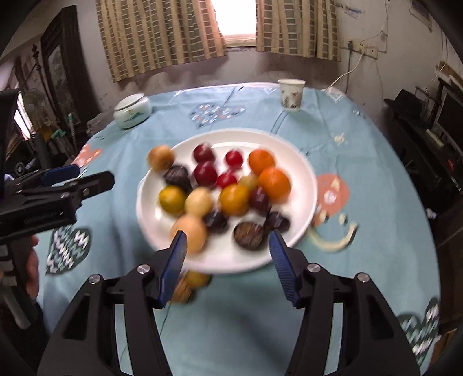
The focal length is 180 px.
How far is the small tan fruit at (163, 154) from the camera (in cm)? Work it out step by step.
Actual size ~ 4.2 cm
Endpoints: (151, 167), (171, 148)
Size in the image = sqrt((171 - 151)**2 + (167 - 148)**2) = 28 px
Distance from the camera = focal length * actual size / size in the image = 180 * 4.2 / 28 = 27.0 cm
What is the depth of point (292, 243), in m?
0.17
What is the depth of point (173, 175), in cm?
23.5
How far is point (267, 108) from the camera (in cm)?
44.2
